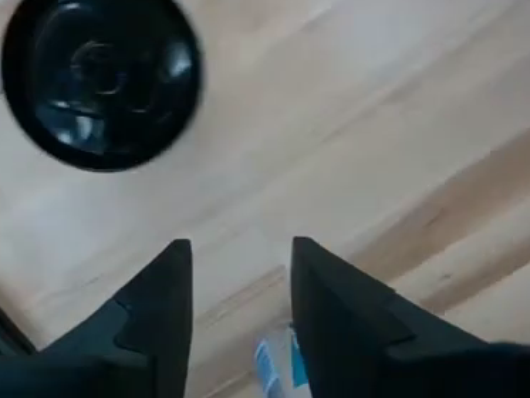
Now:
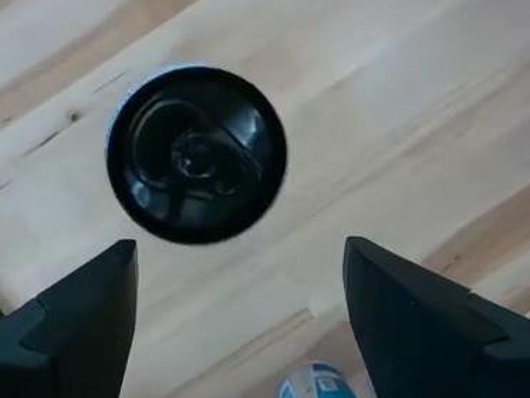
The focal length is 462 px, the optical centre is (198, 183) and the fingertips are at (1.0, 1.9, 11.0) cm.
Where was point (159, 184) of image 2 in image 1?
[64, 104]
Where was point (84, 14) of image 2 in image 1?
out of view
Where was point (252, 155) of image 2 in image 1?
[166, 67]
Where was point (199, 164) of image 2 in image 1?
[104, 79]
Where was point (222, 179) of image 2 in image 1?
[132, 96]
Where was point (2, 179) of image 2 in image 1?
out of view
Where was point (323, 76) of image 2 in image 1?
[295, 15]
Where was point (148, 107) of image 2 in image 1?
[46, 18]
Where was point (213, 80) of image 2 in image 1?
out of view
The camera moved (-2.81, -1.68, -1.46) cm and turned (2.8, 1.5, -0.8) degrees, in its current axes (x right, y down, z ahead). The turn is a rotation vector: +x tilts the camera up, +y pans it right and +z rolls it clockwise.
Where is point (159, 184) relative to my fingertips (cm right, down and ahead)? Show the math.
Match in image 1: (64, 104)
Lens distortion: small
Without the rotation = (64, 104) rotated by (-2.8, -1.5, 0.8) degrees = (53, 125)
Parallax in x = 53 - 159 = -106 px
Pixels from centre = 53 - 198 = -145 px
Depth = (focal length * move right - pixels from centre * move ahead) / parallax = (462 * (-2.81) - (-145) * (-1.46)) / (-106) = (-1298.22 - 211.7) / (-106) = -1509.92 / (-106) = 14.2 cm
Right of the camera = (x - centre x) * depth / focal length = (159 - 198) * 14.2 / 462 = -1.2 cm
Down from the camera = (y - centre y) * depth / focal length = (184 - 183) * 14.2 / 462 = 0.0 cm
From the fingertips = (right, down, depth) - fingertips = (-1.2, 0.0, 14.2) - (1.0, 1.9, 11.0) = (-2.2, -1.9, 3.2) cm
Between the fingers? no
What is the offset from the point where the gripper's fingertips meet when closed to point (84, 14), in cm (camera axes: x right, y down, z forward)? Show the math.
Match in image 1: out of view, so can't triangulate
Depth: about 27.4 cm
Right of the camera = (x - centre x) * depth / focal length = (84 - 198) * 27.4 / 462 = -6.8 cm
Down from the camera = (y - centre y) * depth / focal length = (14 - 183) * 27.4 / 462 = -10.0 cm
From the fingertips = (right, down, depth) - fingertips = (-6.8, -10.0, 27.4) - (1.0, 1.9, 11.0) = (-7.8, -11.9, 16.4) cm
Between the fingers? no
